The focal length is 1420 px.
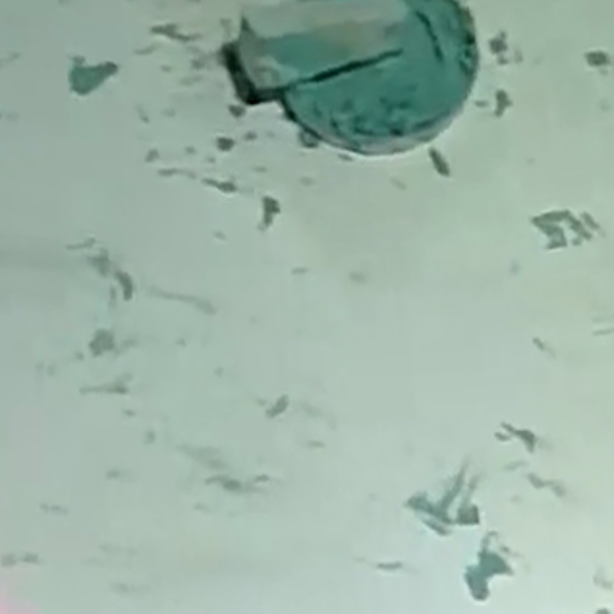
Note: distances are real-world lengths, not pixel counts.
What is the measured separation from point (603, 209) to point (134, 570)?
23.5 centimetres

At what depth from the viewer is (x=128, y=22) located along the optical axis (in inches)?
24.34

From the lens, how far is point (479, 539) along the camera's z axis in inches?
20.40

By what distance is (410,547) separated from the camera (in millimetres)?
516

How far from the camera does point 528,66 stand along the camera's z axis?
1.986 feet

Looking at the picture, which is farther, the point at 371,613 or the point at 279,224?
the point at 279,224

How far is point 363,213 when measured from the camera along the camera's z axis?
57.5 centimetres

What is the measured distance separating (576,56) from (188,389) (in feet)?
0.72

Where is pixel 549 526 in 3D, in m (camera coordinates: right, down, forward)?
(0.089, 0.081, 0.523)

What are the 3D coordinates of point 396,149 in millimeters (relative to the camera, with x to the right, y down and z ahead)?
(37, -65, 586)

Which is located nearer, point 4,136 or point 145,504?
point 145,504

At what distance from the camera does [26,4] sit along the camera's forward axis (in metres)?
0.62

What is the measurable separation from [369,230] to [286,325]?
53mm

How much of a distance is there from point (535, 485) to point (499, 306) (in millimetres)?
73

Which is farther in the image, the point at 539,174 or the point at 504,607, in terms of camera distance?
the point at 539,174

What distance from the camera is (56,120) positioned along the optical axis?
60.0 cm

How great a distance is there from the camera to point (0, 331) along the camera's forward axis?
1.808 ft

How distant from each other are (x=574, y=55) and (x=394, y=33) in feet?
0.27

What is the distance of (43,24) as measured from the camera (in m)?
0.62

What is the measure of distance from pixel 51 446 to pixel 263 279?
4.14 inches

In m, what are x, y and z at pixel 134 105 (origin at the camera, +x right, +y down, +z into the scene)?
(-0.073, -0.086, 0.600)
